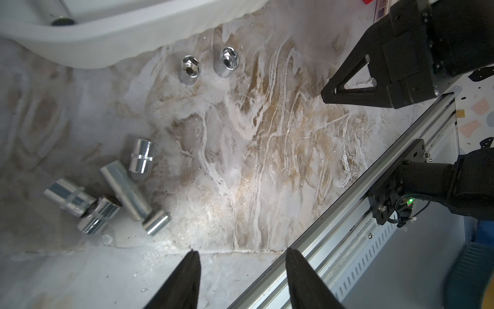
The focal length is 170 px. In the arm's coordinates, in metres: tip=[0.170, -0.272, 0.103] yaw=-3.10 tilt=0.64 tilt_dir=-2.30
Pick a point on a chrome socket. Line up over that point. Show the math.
Chrome socket: pixel (227, 60)
Where the gripper would land: (202, 211)
Gap right in the picture ≈ 0.020 m
Gap up in the picture ≈ 0.137 m
Picture right, in the arm's axes = (cos(yaw), sin(yaw)) = (cos(-3.10), sin(-3.10)) = (-0.999, -0.042)
Picture up, in the arm's axes = (-sin(yaw), cos(yaw)) = (0.042, -0.999)
Move = gap right · picture right + gap up · picture up = 0.020 · (-0.999, -0.042) + 0.137 · (0.042, -0.999) = (-0.014, -0.138) m
New position = tip + move = (0.170, -0.272) + (-0.014, -0.138) = (0.156, -0.410) m
Length of the move = √((-0.014)² + (-0.138)²) = 0.139 m
Already lined up (within 0.02 m)? 0.139 ≥ 0.02, so no
